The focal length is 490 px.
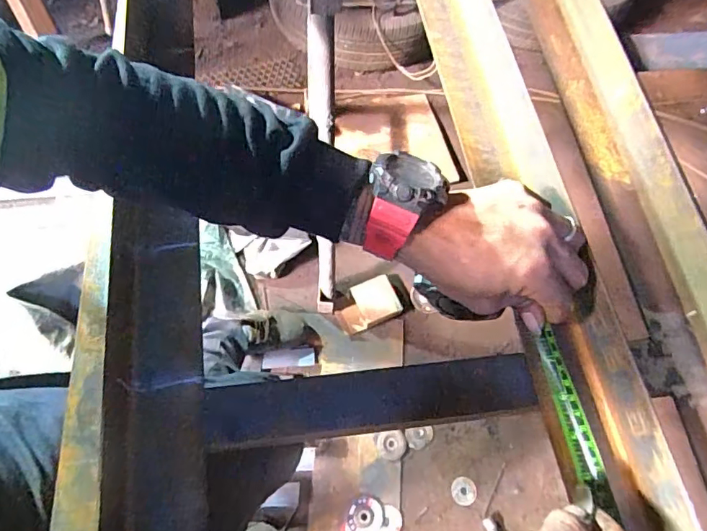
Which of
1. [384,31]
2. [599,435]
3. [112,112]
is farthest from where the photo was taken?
[384,31]

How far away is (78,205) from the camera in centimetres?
148.6

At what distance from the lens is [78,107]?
27.9 cm

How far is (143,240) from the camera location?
367 mm

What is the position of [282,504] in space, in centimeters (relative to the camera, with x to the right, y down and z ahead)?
(-16.5, 55.5, 119.3)

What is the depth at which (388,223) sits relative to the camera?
305mm

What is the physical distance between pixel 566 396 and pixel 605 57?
1.019ft

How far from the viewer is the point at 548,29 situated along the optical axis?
498 millimetres

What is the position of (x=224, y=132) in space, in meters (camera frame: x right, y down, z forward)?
(-0.080, -0.083, 0.297)

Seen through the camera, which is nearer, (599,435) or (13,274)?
(599,435)

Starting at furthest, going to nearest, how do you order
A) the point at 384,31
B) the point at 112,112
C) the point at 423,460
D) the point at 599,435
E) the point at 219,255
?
the point at 384,31, the point at 219,255, the point at 423,460, the point at 599,435, the point at 112,112

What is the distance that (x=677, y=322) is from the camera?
1.250ft

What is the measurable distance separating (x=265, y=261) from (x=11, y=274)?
76.5 centimetres

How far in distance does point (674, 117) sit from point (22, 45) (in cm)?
215.5

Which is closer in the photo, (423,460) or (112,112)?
(112,112)

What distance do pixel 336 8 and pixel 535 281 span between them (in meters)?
0.668

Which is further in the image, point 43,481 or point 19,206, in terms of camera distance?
point 19,206

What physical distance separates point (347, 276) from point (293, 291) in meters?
0.166

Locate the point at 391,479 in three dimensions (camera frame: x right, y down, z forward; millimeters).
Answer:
(96, 532, 1272)

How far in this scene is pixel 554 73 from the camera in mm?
479

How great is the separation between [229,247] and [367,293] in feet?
1.408

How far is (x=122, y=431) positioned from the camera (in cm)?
33.1

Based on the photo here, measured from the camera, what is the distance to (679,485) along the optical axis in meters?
0.299
